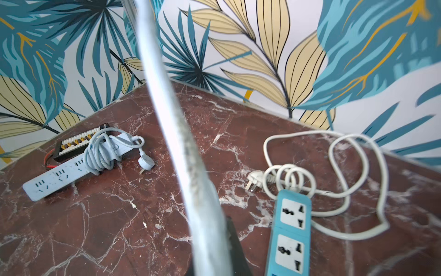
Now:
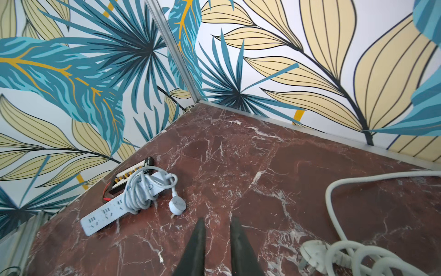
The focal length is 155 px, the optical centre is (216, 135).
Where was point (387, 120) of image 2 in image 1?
[300, 100]
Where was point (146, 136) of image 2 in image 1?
[94, 105]
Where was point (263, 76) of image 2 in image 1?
[223, 58]
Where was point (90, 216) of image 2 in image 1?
[37, 180]
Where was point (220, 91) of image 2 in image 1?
[181, 67]
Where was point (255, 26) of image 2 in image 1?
[220, 11]
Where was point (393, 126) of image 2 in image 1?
[303, 104]
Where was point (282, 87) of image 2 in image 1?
[238, 69]
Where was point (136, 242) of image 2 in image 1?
[102, 198]
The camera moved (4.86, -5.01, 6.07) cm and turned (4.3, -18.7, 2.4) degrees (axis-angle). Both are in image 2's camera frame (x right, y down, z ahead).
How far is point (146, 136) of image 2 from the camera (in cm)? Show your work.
Same point in image 1: (94, 105)
Lens distortion: small
Corrected for the turn = (94, 105) rotated by (-4.3, 18.7, -2.4) degrees = (161, 124)
Disparity in x = 161 − 146 = 15 px
Pixels from centre = 161 − 216 = -55 px
Depth = (focal length × move right − pixels from centre × move ahead) / disparity = (155 × 4.86 − (-55) × 6.07) / 15 = (753.3 − (-333.85)) / 15 = 1087.15 / 15 = 72.5 cm
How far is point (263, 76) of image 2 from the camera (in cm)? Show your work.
Same point in image 1: (223, 58)
Lens distortion: small, but non-square pixels can throw off triangulation
Depth ≈ 42.8 cm
